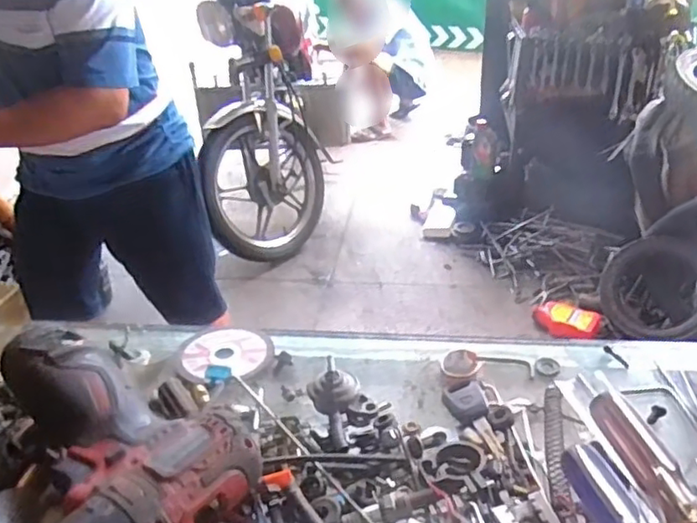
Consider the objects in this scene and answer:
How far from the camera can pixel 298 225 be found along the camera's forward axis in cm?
268.3

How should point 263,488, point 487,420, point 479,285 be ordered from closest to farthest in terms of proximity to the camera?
point 263,488 < point 487,420 < point 479,285

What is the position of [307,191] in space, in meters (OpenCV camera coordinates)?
(-0.177, -0.300, 2.729)

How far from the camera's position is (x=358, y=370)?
1.621 feet

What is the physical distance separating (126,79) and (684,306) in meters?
1.891

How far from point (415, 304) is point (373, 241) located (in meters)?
0.513

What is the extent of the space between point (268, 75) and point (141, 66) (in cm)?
133.1

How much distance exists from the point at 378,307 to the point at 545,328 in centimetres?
58.4

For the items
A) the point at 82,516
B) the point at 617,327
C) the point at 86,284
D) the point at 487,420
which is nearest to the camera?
the point at 82,516

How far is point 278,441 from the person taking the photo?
0.429m

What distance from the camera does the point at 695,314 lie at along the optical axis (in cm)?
212.8

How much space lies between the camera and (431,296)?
7.717ft

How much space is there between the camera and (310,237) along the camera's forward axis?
109.79 inches

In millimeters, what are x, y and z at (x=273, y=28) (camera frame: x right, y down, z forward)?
(-302, -942, 2585)

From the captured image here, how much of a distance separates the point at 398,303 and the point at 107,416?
1.949 m

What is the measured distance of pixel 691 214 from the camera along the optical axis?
2.199 m

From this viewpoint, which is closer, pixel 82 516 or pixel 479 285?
pixel 82 516

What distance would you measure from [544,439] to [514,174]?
242.4cm

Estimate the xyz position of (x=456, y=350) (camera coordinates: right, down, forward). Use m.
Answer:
(0.085, 0.070, 0.493)

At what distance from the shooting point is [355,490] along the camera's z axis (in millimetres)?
380

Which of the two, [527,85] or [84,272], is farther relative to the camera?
[527,85]

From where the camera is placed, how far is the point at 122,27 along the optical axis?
1.150 meters

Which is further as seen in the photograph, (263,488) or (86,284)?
(86,284)
